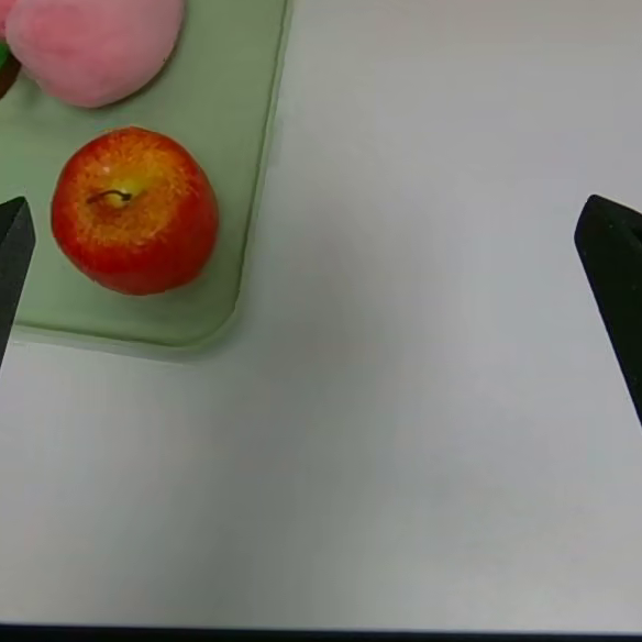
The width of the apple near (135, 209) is 7.9 cm.
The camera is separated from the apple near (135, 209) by 31.8 cm.
